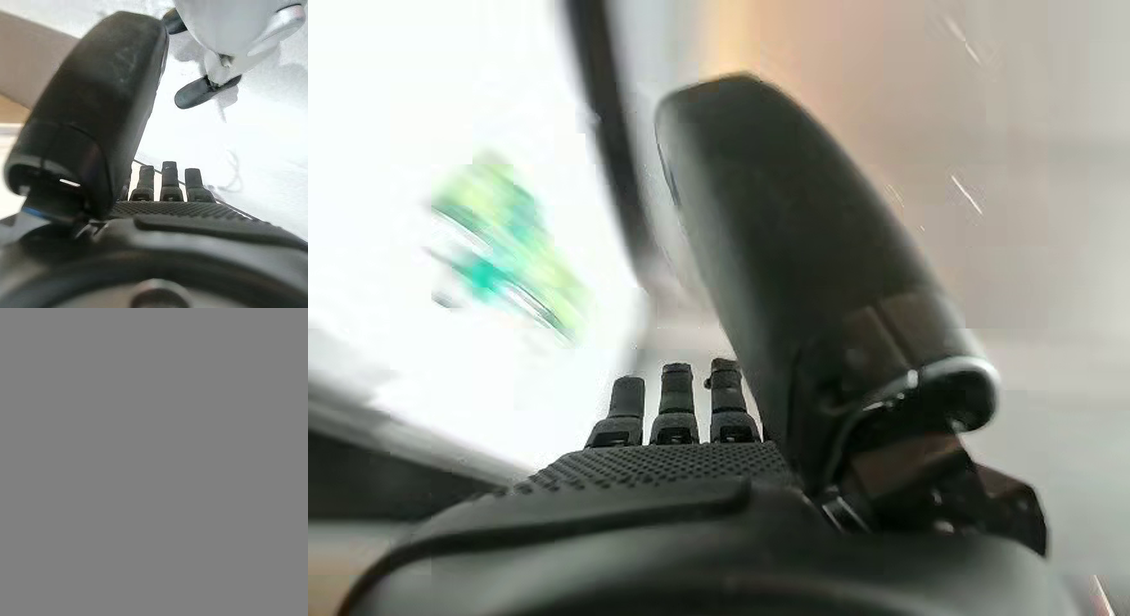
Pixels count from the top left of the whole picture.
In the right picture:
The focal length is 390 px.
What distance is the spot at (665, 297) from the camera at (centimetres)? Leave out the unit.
72.5
